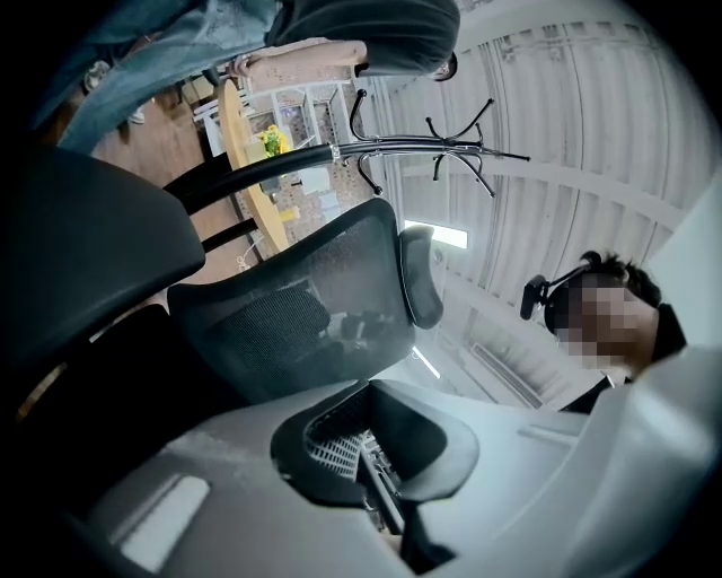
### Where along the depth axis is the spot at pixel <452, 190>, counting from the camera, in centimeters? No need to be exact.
192 centimeters

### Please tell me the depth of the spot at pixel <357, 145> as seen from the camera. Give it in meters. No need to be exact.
0.33 meters

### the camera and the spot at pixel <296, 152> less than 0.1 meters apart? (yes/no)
no

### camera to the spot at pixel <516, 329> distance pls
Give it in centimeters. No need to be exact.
165 centimeters

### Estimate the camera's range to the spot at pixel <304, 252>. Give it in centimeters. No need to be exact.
31 centimeters

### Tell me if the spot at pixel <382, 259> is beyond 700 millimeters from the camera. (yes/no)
no

